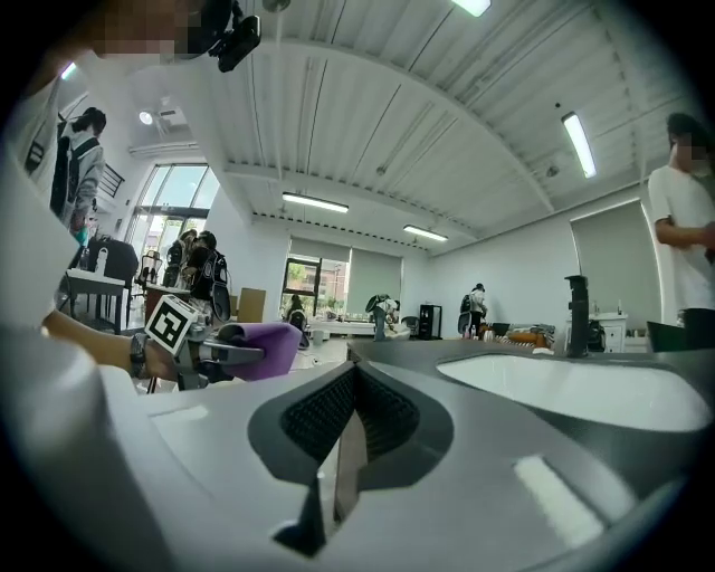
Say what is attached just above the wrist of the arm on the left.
a black-and-white square marker
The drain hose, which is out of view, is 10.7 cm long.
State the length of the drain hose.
10.7 cm
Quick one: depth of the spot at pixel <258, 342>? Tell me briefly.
The camera is 0.25 m from the spot at pixel <258, 342>.
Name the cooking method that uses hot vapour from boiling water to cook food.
steaming
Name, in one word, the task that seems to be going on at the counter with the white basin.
cleaning
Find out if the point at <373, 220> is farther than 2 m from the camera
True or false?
true
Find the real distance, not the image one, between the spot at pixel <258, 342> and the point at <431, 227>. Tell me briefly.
Somewhere around 4.42 m.
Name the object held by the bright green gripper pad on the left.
the pad is purple, not green
